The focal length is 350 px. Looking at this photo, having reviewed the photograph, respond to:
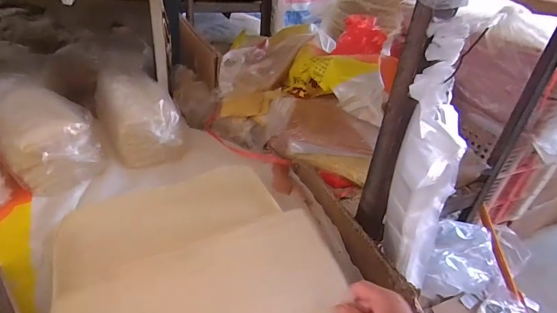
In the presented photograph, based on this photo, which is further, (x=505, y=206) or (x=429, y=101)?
(x=505, y=206)

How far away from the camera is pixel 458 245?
773 mm

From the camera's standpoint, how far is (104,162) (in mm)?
746

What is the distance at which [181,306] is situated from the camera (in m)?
0.45

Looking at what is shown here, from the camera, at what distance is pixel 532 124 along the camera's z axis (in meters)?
0.86

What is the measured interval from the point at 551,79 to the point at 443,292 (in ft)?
1.66

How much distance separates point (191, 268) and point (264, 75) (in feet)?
2.30

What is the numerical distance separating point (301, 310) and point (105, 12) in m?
1.16

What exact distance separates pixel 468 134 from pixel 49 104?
1093 millimetres

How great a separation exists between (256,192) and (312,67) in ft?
1.38

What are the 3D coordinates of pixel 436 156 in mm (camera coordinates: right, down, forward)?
(201, 0, 441)

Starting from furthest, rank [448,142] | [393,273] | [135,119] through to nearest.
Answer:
[135,119] > [393,273] > [448,142]

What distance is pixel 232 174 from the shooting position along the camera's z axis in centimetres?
67.3

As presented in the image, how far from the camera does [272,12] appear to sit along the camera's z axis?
1.64 meters

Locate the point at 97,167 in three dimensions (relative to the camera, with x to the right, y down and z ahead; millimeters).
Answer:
(-383, 23, 736)

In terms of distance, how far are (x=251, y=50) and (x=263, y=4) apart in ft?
1.92

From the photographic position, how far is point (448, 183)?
0.45m

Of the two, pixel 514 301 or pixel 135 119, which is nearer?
pixel 135 119

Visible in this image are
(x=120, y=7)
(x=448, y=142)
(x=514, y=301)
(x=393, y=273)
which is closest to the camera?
(x=448, y=142)

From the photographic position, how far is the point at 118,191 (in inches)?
26.94

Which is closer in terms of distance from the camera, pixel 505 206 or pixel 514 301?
pixel 514 301

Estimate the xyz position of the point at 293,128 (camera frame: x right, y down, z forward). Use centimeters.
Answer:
(3.3, -6.1, 76.1)

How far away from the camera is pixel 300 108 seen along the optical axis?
2.865 ft
